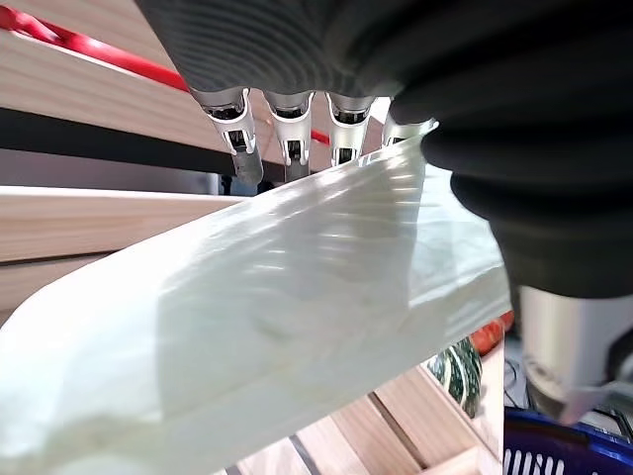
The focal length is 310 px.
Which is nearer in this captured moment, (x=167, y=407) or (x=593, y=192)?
(x=593, y=192)

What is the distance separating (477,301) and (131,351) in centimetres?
11.0

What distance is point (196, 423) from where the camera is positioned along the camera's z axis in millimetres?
86

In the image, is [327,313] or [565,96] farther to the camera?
[327,313]

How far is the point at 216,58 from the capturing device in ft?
0.23

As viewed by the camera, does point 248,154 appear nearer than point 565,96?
No

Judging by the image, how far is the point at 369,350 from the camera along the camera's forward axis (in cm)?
10.3

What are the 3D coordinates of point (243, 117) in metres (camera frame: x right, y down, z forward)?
(-0.029, -0.051, 0.114)

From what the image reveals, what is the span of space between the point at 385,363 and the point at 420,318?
0.02 m

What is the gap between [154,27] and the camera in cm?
6.7

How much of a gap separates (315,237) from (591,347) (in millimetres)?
78

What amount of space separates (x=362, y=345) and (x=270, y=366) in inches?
1.18

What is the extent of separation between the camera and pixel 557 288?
0.190ft

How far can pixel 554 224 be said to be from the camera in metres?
0.05

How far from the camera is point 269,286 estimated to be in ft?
0.34

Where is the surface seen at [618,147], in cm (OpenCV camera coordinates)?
(4.0, -1.4, 4.1)

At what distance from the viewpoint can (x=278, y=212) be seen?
11.3 centimetres

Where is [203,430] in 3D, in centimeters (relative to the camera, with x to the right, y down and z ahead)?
(-3.3, 4.9, 8.7)

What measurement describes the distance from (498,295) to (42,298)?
0.481ft

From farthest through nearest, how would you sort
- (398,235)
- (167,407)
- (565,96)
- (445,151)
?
(398,235), (167,407), (445,151), (565,96)

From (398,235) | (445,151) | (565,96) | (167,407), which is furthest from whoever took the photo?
(398,235)

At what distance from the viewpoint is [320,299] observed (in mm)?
102

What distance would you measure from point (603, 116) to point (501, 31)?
1.7cm
